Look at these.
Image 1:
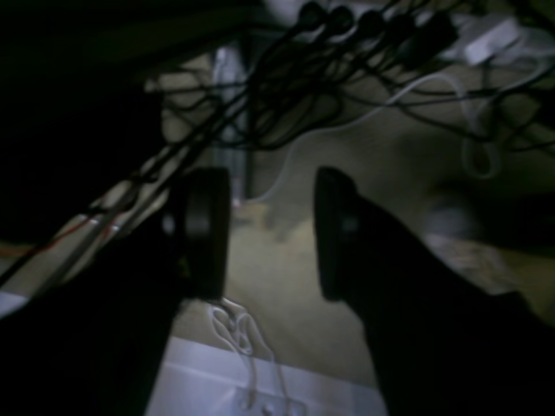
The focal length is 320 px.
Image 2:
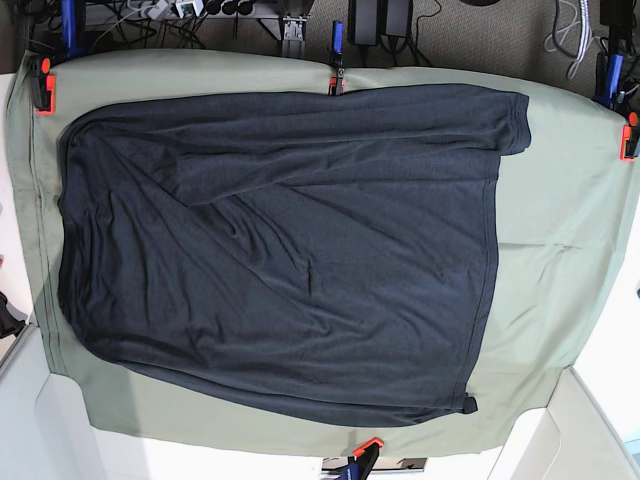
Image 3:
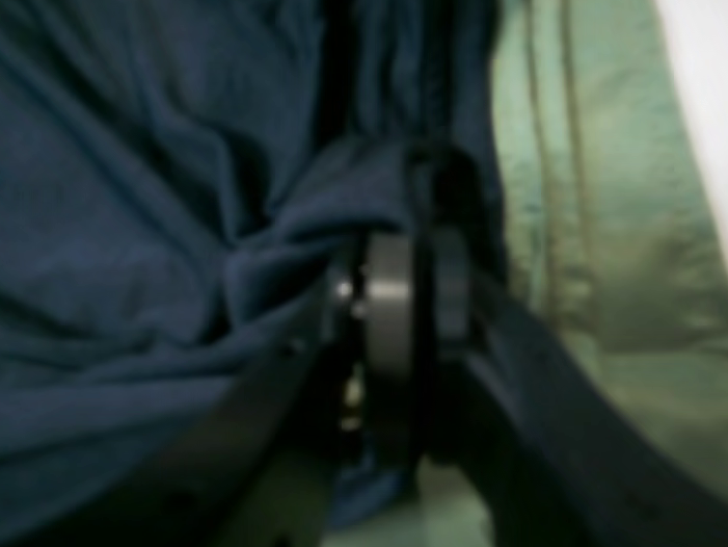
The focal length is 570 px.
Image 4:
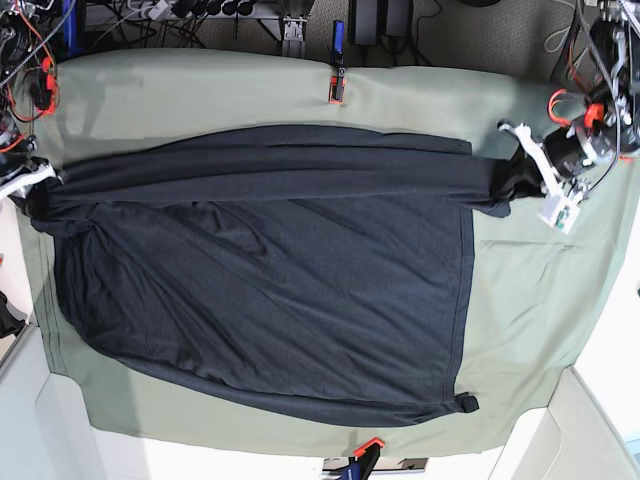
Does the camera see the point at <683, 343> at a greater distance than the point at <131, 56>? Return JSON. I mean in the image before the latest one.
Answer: {"result": false}
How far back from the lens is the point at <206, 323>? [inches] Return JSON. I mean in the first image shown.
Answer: {"result_in": 17.9}
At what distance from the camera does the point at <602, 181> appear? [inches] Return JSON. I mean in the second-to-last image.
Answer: {"result_in": 7.5}
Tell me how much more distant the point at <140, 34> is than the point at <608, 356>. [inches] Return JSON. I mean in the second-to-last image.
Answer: {"result_in": 2.7}
